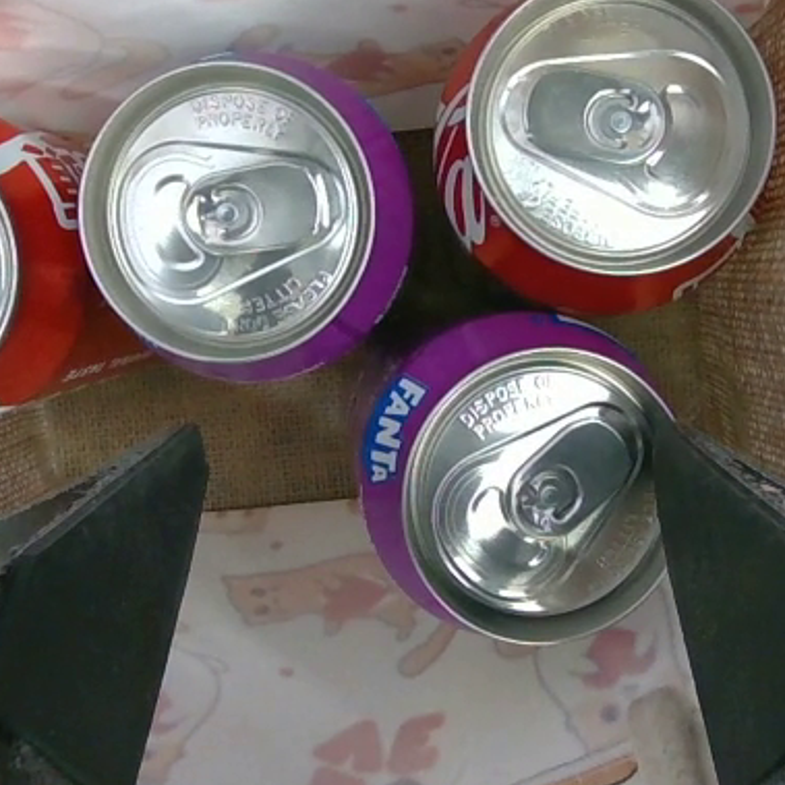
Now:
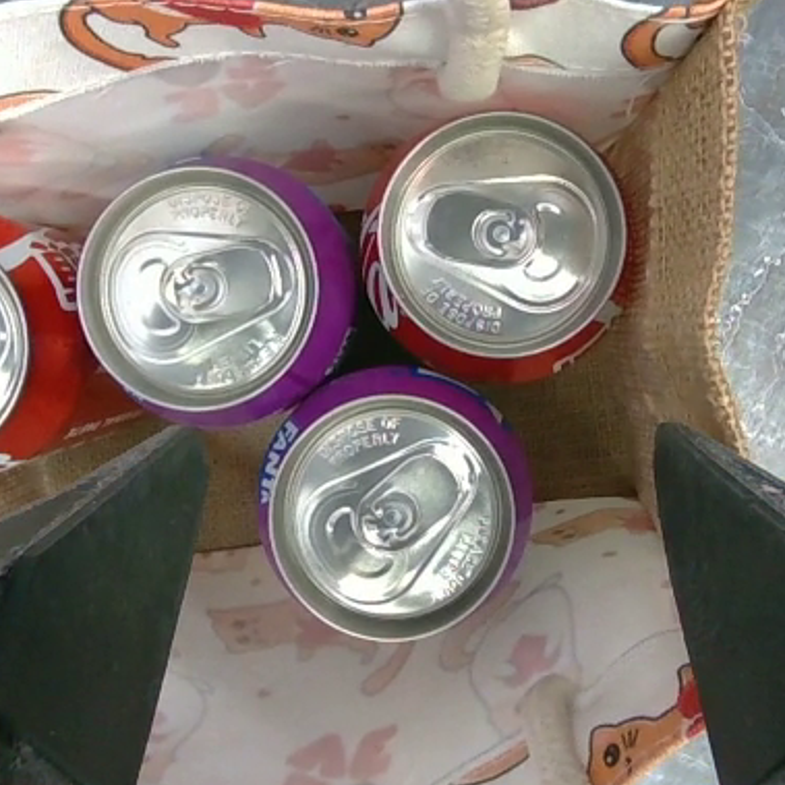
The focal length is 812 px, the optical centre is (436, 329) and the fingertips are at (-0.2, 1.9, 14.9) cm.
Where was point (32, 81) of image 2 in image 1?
out of view
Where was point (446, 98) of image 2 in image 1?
out of view
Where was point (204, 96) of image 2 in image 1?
out of view
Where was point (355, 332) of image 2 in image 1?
[410, 272]
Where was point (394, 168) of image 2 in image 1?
[482, 45]
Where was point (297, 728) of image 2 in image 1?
[325, 713]
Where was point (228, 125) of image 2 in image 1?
[262, 11]
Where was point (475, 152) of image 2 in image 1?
[585, 21]
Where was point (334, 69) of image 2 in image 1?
out of view
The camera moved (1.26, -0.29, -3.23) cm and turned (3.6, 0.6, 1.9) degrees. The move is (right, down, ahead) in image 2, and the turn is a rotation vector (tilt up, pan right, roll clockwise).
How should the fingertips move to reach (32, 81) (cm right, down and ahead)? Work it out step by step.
Same point in image 1: out of view, so can't triangulate
Estimated depth ≈ 16.2 cm
Right of the camera = (x - centre x) · depth / focal length = (32 - 436) · 16.2 / 812 = -8.1 cm
Down from the camera = (y - centre y) · depth / focal length = (81 - 329) · 16.2 / 812 = -4.9 cm
Offset = (right, down, depth) - fingertips = (-8.1, -4.9, 16.2) - (-0.2, 1.9, 14.9) = (-7.9, -6.8, 1.3) cm
Between the fingers? no
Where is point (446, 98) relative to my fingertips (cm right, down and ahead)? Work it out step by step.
Same point in image 1: out of view, so can't triangulate
Estimated depth ≈ 17.3 cm
Right of the camera = (x - centre x) · depth / focal length = (446 - 436) · 17.3 / 812 = 0.2 cm
Down from the camera = (y - centre y) · depth / focal length = (98 - 329) · 17.3 / 812 = -4.9 cm
Offset = (right, down, depth) - fingertips = (0.2, -4.9, 17.3) - (-0.2, 1.9, 14.9) = (0.4, -6.8, 2.4) cm
Between the fingers? no
